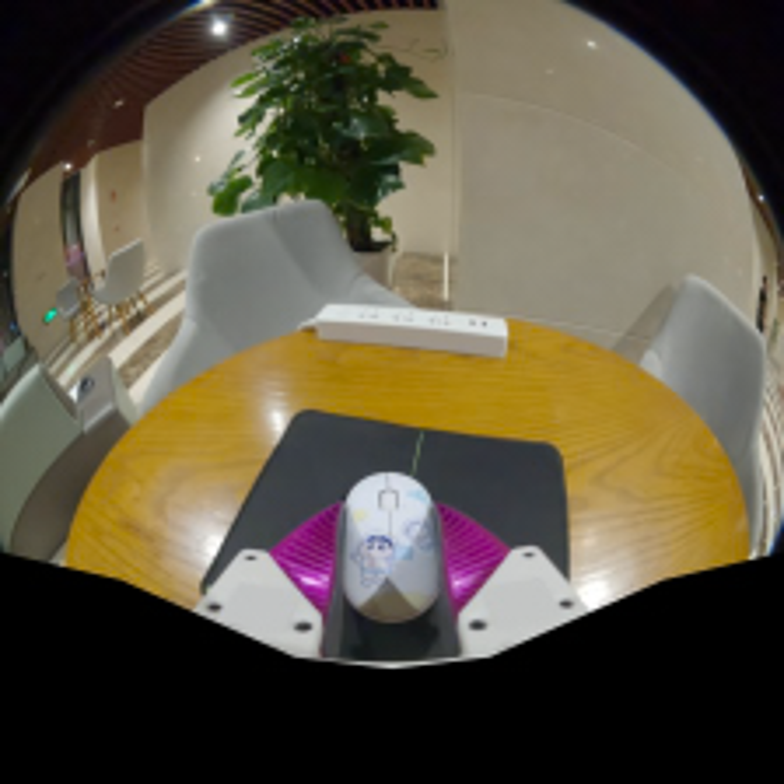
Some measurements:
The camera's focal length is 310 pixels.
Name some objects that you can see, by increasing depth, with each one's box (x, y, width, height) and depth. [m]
- black mouse pad: [200, 410, 370, 182]; 0.210 m
- white power strip: [301, 304, 207, 53]; 0.367 m
- gray chair: [140, 200, 270, 213]; 0.823 m

